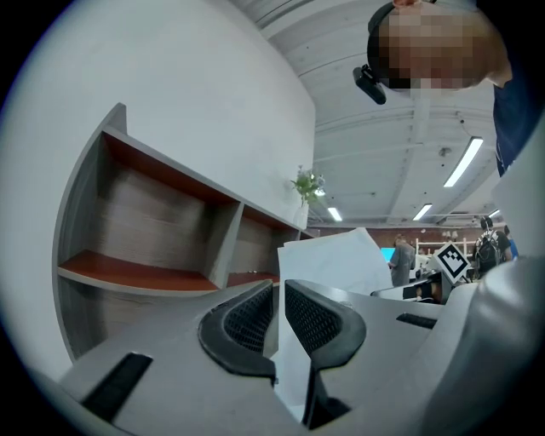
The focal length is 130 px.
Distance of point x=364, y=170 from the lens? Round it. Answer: The depth is 215 centimetres.
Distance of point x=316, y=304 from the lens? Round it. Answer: The depth is 7 centimetres.
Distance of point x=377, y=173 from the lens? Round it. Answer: The depth is 209 centimetres.
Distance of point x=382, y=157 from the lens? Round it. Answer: The depth is 169 centimetres.
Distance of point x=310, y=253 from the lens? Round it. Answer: The depth is 26 centimetres.
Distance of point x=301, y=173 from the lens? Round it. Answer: The depth is 61 centimetres.
